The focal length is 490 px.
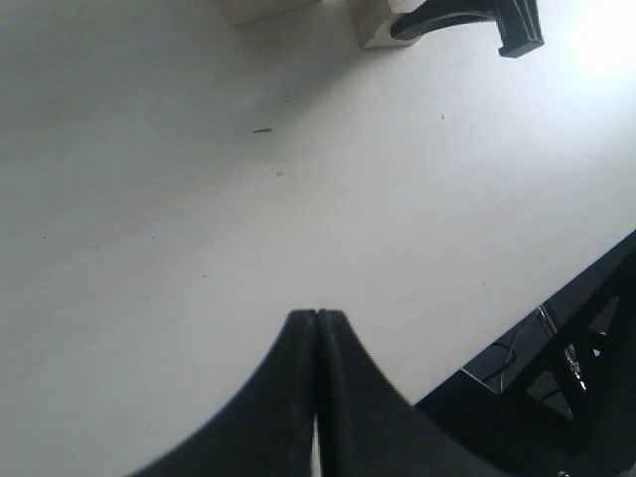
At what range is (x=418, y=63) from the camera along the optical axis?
0.394 metres

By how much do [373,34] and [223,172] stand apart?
0.155 metres

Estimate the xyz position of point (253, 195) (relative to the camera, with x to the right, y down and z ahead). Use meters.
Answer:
(-0.042, -0.014, 0.328)

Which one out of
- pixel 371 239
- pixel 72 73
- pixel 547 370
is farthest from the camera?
pixel 547 370

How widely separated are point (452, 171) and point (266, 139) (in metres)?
0.150

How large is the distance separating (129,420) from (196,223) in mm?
120

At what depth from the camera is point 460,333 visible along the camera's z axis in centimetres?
35.9

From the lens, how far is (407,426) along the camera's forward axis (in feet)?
0.231

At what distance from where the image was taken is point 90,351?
11.01 inches

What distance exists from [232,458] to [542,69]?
1.508 feet

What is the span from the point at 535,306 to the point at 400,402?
348 millimetres

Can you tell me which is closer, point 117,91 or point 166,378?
point 166,378

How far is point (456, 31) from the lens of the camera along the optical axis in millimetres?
413

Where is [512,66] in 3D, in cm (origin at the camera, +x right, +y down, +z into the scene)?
(16.9, -13.0, 42.6)

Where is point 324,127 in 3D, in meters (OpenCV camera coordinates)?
(0.006, -0.065, 0.355)

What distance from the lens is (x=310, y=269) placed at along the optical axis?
0.331 meters

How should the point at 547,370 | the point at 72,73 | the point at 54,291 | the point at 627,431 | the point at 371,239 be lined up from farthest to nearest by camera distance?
the point at 547,370 → the point at 627,431 → the point at 371,239 → the point at 72,73 → the point at 54,291

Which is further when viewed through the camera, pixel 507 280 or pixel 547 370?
pixel 547 370

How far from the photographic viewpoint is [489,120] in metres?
0.406

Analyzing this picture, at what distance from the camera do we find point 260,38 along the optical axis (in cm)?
35.3

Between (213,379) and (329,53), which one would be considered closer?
(213,379)

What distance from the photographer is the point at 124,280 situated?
0.959ft

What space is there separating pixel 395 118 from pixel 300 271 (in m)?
0.141
